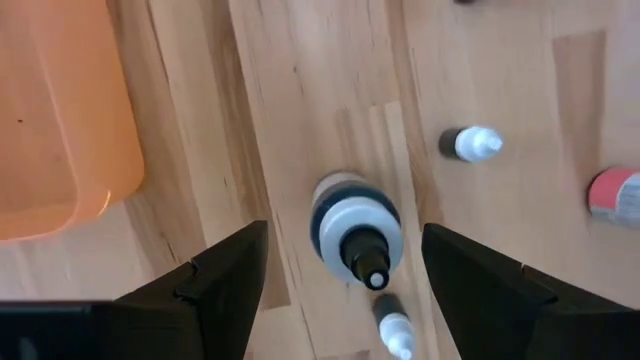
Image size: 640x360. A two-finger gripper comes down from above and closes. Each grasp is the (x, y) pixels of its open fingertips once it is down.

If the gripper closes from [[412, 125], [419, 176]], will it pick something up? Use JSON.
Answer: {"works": false, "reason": "misses"}

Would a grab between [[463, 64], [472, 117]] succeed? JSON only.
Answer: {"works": false, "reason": "misses"}

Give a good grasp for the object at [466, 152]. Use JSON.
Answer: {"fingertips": [[457, 177], [460, 109]]}

